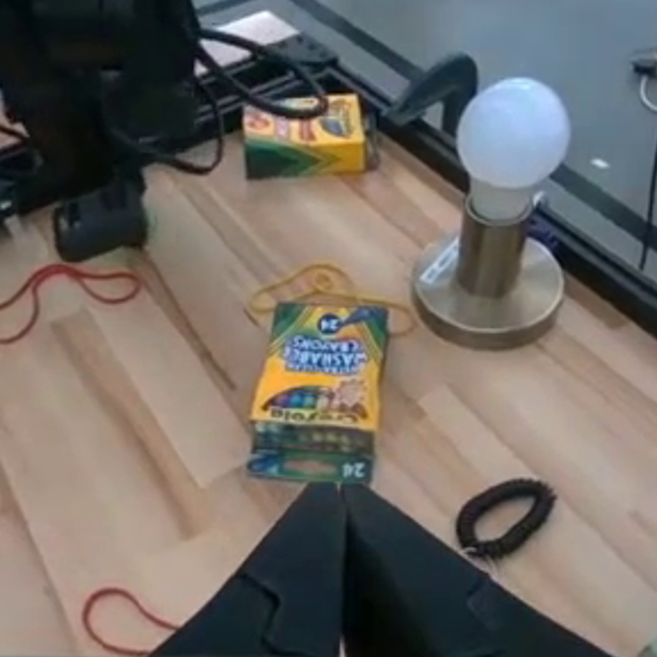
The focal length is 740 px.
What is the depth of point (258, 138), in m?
0.59
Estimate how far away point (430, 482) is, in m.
0.41
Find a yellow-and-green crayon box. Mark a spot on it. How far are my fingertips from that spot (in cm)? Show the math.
Where the fingertips would meet: at (350, 510), depth ~ 10.9 cm
Yellow-and-green crayon box: at (322, 144), depth ~ 58.2 cm
Forward = object depth - fingertip depth = 58.2 - 10.9 = 47.3 cm
Right of the fingertips ~ 2.4 cm
Down from the fingertips ~ -20.8 cm
Straight-line distance = sqrt(forward**2 + right**2 + down**2) = sqrt(47.3**2 + 2.4**2 + (-20.8)**2) = 51.7 cm
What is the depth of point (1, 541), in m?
0.41
